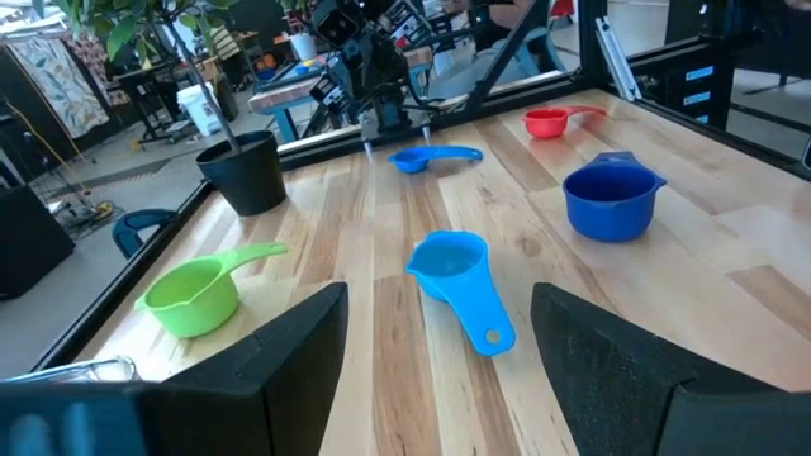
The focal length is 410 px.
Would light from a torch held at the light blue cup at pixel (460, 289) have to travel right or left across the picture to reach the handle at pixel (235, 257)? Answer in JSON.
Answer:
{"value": "left"}
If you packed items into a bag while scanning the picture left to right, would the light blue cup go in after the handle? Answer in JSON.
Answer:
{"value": "yes"}
